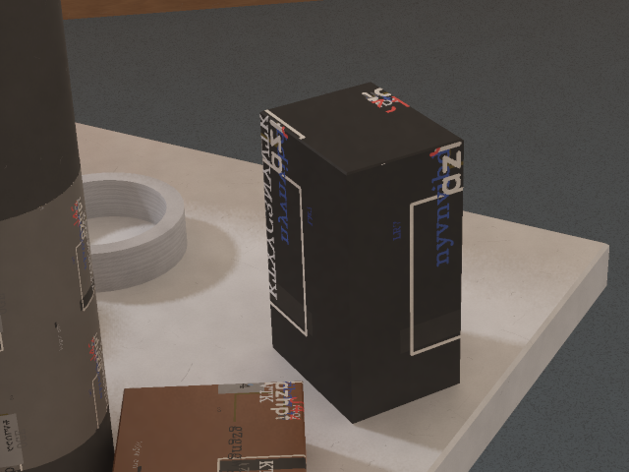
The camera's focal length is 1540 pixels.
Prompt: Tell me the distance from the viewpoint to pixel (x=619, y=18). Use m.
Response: 3.54 meters.

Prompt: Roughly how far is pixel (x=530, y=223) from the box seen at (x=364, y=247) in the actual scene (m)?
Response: 2.06 meters.

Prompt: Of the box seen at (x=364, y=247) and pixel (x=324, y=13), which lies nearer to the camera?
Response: The box seen at (x=364, y=247).

